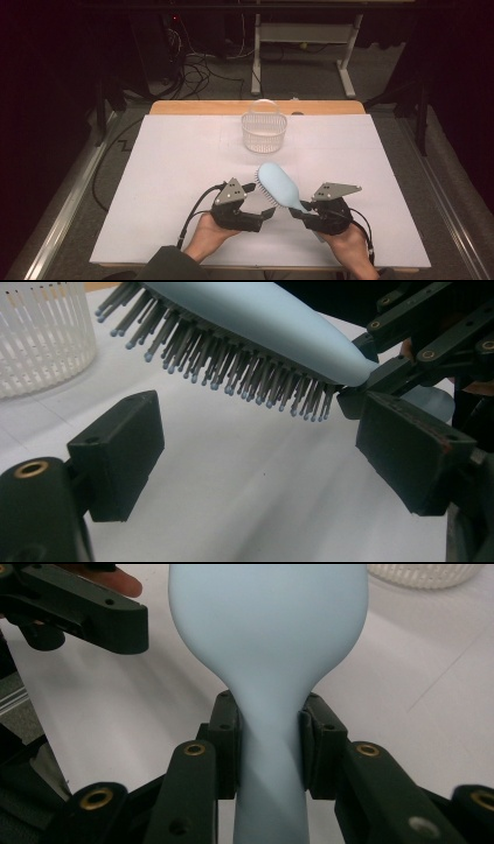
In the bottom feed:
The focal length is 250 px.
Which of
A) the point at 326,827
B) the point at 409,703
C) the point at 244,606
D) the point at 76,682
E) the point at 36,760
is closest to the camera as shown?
the point at 244,606

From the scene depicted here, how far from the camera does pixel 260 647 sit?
0.074 meters

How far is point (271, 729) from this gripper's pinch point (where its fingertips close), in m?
0.036

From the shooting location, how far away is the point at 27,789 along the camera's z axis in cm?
27.5

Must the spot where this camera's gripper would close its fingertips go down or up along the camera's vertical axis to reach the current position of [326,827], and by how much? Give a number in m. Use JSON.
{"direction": "down", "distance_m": 0.064}

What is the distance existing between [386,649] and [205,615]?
0.186 meters

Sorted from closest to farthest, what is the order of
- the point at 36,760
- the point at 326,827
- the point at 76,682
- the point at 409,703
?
the point at 326,827, the point at 409,703, the point at 76,682, the point at 36,760

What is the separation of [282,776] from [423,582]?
249mm

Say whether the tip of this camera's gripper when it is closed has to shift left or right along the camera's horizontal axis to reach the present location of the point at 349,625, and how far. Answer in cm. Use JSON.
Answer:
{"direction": "right", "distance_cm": 2.1}

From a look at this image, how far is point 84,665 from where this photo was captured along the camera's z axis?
0.230 m

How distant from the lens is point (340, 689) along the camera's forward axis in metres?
0.191

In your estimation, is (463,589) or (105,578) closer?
(105,578)

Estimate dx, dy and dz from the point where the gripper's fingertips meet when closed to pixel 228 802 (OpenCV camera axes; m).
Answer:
(-0.020, 0.057, 0.051)

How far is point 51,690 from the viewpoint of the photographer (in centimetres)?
22.0

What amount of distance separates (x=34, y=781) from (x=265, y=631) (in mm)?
333

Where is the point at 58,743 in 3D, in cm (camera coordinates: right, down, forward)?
(-14.4, 3.1, 19.2)

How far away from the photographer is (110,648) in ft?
0.317

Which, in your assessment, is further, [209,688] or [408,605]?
[408,605]

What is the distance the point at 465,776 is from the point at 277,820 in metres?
0.144

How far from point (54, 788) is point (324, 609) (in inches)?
12.91

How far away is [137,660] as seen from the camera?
22.7cm

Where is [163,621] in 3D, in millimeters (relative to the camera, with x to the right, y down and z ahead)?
(-82, -81, 251)

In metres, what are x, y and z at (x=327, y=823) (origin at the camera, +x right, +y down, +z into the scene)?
(0.047, 0.069, 0.146)

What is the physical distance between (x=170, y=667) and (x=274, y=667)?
16.2 centimetres

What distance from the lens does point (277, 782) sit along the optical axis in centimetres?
7.7

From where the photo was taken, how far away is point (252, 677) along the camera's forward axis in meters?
0.078

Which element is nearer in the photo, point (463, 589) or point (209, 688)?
point (209, 688)
